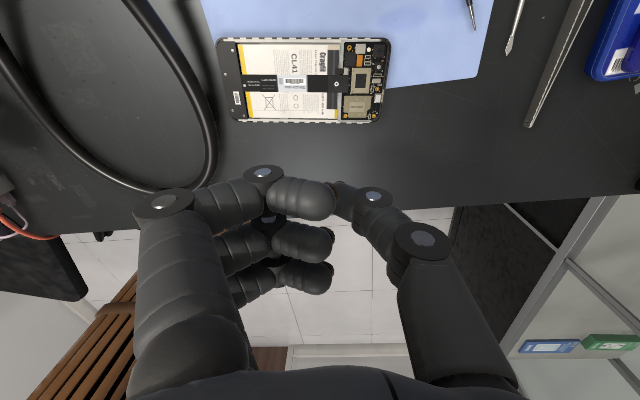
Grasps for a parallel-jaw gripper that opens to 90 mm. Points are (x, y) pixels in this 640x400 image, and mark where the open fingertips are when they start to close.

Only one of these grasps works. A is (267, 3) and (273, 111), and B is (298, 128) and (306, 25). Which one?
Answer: B

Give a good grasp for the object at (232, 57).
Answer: [[301, 25], [304, 128]]

